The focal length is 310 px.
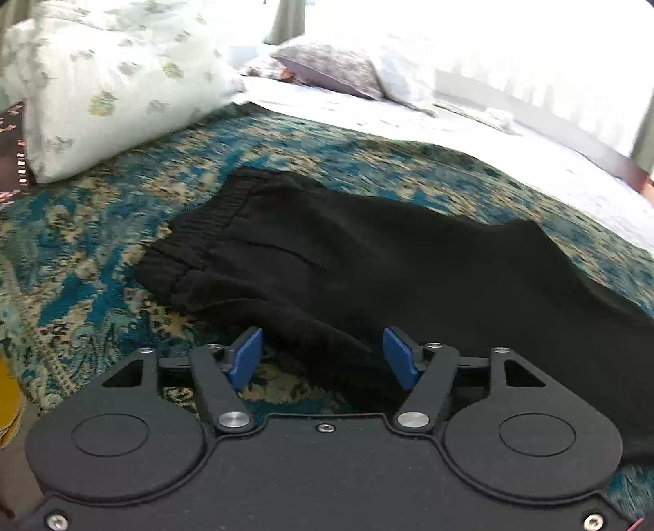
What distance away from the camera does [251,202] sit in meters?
0.275

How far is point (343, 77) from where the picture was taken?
907mm

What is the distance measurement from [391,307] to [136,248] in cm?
22.7

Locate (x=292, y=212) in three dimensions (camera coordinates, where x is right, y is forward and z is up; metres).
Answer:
(-0.030, 0.264, 0.040)

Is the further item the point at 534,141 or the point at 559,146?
the point at 559,146

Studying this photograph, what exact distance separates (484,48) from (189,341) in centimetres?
173.8

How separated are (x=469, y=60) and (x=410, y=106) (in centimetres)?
75.9

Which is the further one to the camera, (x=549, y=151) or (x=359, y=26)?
(x=359, y=26)

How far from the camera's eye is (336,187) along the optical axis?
1.226 feet

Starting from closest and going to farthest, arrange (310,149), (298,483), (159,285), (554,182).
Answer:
(298,483), (159,285), (310,149), (554,182)

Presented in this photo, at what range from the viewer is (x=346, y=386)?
0.170 m

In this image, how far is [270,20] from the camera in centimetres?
124.2

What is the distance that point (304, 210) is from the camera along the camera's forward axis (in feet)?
0.862

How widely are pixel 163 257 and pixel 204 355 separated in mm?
162

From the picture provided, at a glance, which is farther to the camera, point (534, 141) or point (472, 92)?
point (472, 92)

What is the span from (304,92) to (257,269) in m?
0.850

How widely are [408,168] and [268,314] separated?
1.226ft

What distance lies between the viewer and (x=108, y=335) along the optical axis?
0.174m

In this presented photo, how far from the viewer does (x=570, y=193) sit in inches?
22.67

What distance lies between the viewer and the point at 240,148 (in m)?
0.440

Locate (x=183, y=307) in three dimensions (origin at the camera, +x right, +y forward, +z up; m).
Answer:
(-0.099, 0.194, -0.034)

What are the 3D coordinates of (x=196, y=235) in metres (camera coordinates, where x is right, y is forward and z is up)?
(-0.110, 0.242, 0.019)

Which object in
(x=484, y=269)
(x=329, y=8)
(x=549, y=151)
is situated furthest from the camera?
(x=329, y=8)
